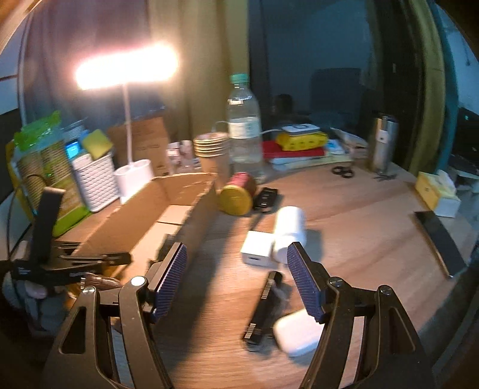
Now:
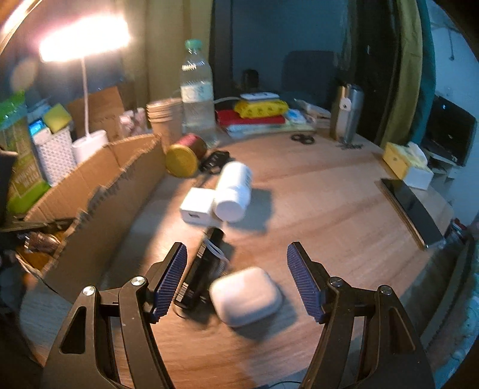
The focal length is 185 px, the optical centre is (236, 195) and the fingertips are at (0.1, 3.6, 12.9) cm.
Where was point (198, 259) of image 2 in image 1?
[263, 300]
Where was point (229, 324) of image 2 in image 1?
[289, 355]
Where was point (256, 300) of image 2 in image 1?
[313, 334]
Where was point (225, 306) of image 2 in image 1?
[287, 340]
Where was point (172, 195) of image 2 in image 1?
[228, 235]
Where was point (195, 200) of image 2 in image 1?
[254, 244]
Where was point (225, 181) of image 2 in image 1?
[282, 226]
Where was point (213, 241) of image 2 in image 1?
[275, 283]
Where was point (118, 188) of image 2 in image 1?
[183, 233]
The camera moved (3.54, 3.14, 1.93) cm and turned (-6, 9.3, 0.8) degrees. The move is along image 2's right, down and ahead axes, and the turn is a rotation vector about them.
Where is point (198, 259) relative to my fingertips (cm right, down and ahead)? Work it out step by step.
Same point in image 1: (263, 300)
Lens distortion: too large to triangulate
Depth by eye ≈ 15.2 cm
Right of the camera ≈ -3.3 cm
Down from the camera ≈ 5.6 cm
Offset = (right, down, depth) - fingertips = (-3.3, 5.6, 15.2) - (0.1, 3.6, 12.9) = (-3.4, 2.0, 2.3) cm
Would closing now pinch that exact spot? no
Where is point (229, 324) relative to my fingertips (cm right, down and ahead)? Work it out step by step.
Same point in image 1: (289, 355)
Lens distortion: too large to triangulate
Depth by eye ≈ 11.4 cm
Right of the camera ≈ -0.5 cm
Down from the camera ≈ 9.7 cm
Offset = (right, down, depth) - fingertips = (-0.5, 9.7, 11.4) - (0.1, 3.6, 12.9) = (-0.6, 6.1, -1.5) cm
Would closing now pinch that exact spot? no
